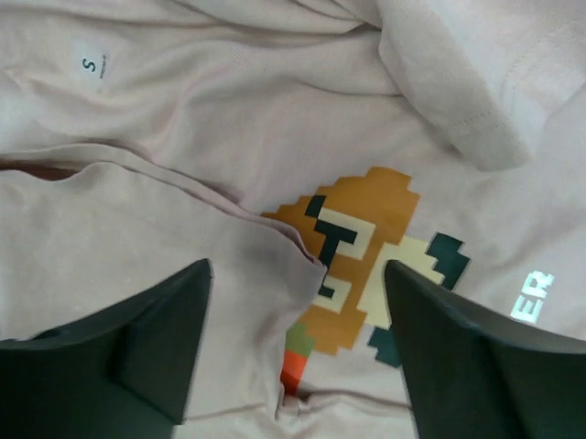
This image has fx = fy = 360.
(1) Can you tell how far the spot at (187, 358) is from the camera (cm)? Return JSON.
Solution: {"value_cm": 12.0}
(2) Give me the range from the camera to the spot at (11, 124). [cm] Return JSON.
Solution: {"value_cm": 17.5}
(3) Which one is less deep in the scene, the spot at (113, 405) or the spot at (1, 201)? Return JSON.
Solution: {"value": "spot at (113, 405)"}
